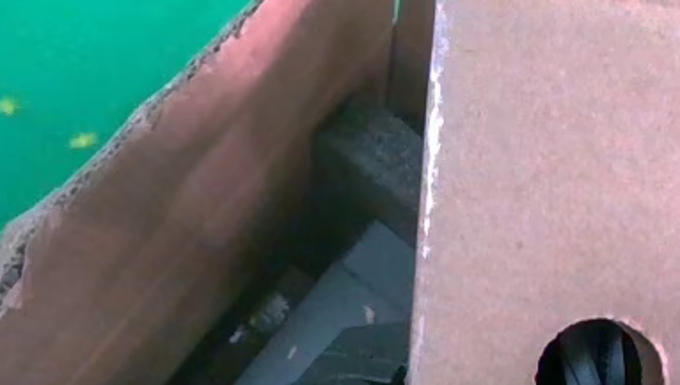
From the camera, how far is the surface at <270, 194>?
Answer:
I'd estimate 505 millimeters.
In this photo, does the surface at <345, 316> lie less than 360 millimeters from the point the shot was taken from? (Y/N)
Answer:
N
Checking: how far is the surface at <290, 323> from the surface at <345, 316>?
Answer:
I'd say 38 millimeters.
Estimate the camera's range to the surface at <505, 277>.
Answer:
The surface at <505, 277> sits about 116 millimeters away.
i need the depth for the surface at <322, 322>
Answer:
It's roughly 551 millimeters from the lens.
Less than 700 millimeters between the lens and the surface at <89, 32>? (Y/N)
Answer:
Y
Is the camera closer to the surface at <290, 323> than to the surface at <515, 233>? (Y/N)
Answer:
N
